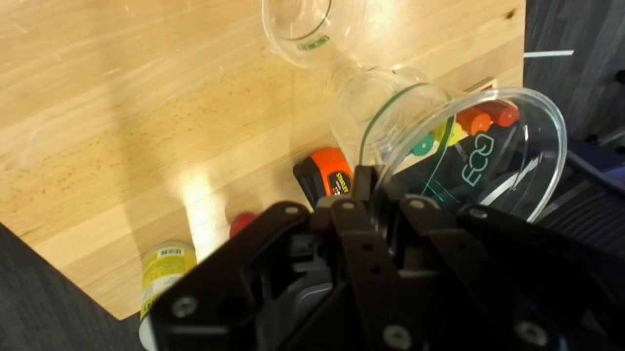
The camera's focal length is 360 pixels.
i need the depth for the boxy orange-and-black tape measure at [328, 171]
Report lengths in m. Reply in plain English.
It's roughly 0.457 metres from the lens.
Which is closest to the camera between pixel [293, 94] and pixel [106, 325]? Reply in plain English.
The closer one is pixel [293, 94].
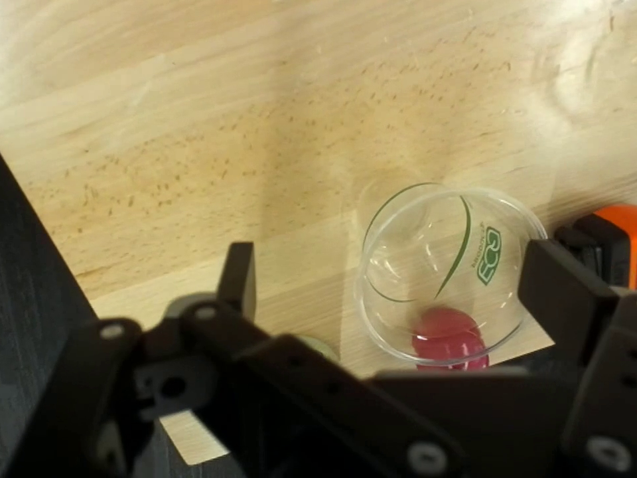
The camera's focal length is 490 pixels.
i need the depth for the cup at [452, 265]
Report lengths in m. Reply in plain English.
It's roughly 0.343 metres from the lens.
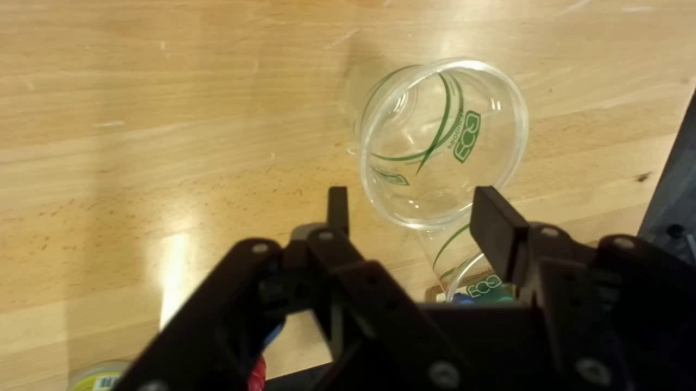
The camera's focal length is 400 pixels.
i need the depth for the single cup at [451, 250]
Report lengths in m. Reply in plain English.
It's roughly 0.387 metres from the lens.
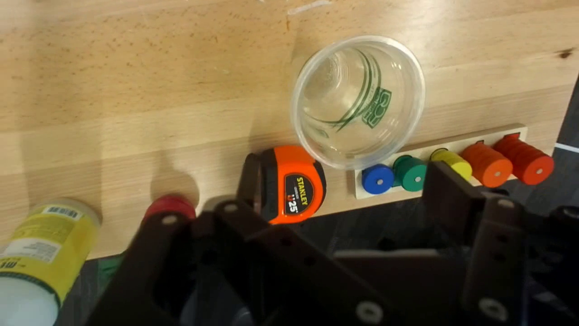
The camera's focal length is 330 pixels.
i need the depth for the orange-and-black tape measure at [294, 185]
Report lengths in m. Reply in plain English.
It's roughly 0.330 metres from the lens.
